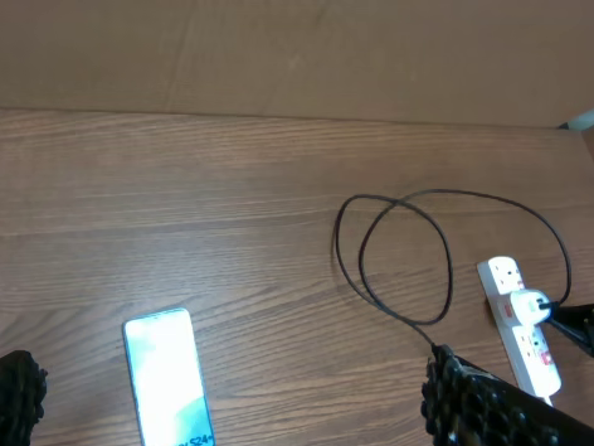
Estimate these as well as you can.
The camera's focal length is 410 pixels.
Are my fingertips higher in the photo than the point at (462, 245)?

No.

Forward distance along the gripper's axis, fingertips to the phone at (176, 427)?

229 mm ahead.

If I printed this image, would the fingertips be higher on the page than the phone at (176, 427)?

Yes.

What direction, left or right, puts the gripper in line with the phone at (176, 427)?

Left, as far as I can tell.

